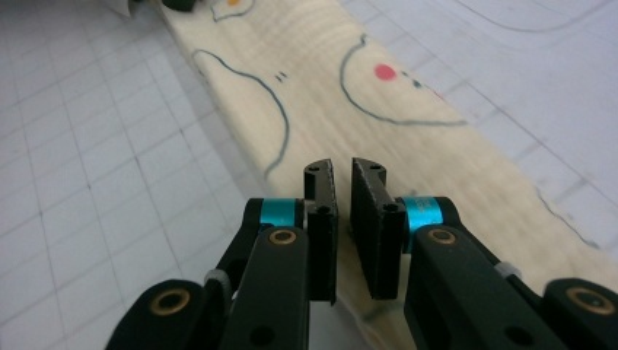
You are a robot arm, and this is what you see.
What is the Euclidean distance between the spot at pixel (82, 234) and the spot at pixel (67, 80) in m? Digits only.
0.098
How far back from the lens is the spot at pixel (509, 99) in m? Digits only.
0.131
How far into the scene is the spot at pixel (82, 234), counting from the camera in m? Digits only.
0.133
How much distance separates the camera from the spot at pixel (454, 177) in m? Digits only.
0.089
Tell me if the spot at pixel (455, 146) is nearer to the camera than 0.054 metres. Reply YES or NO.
NO
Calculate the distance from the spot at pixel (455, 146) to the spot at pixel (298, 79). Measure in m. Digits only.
0.072
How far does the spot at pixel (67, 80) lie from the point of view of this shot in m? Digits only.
0.178
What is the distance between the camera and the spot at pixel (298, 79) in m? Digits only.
0.136
